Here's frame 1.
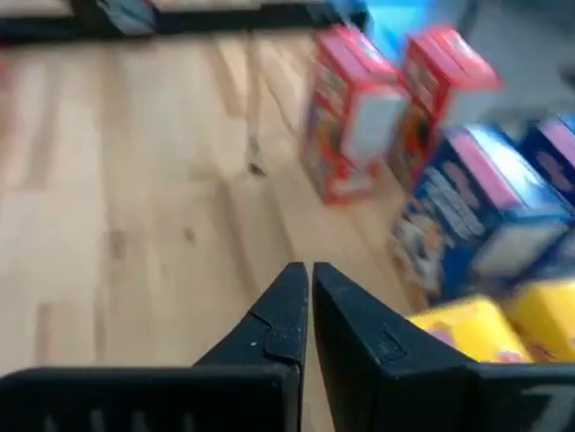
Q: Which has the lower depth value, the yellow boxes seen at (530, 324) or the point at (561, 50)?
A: the yellow boxes seen at (530, 324)
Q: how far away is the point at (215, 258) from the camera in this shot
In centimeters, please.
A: approx. 36.6 centimetres
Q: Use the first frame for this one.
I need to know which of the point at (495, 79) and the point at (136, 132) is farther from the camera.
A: the point at (136, 132)
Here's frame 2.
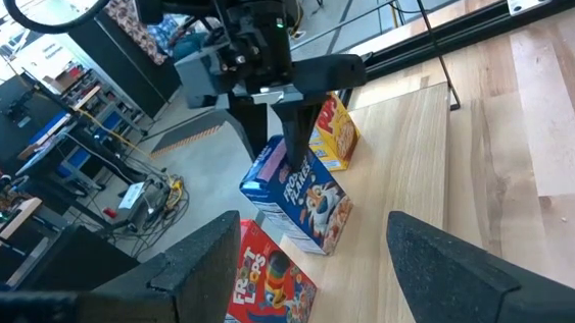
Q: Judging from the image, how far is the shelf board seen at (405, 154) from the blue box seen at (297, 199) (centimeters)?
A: approx. 15.8 centimetres
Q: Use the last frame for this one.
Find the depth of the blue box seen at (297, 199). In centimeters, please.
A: approx. 32.3 centimetres
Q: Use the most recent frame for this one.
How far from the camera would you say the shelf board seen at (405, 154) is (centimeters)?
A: approx. 39.8 centimetres
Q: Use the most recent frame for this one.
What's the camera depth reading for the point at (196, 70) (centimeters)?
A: approx. 25.6 centimetres
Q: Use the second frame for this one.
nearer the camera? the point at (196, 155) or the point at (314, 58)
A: the point at (314, 58)
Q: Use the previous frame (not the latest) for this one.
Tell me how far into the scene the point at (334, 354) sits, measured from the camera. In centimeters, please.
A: approx. 8.1 centimetres
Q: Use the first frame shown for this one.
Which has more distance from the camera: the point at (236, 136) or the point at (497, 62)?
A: the point at (497, 62)
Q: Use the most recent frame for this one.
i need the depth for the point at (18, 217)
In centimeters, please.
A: approx. 205.5 centimetres
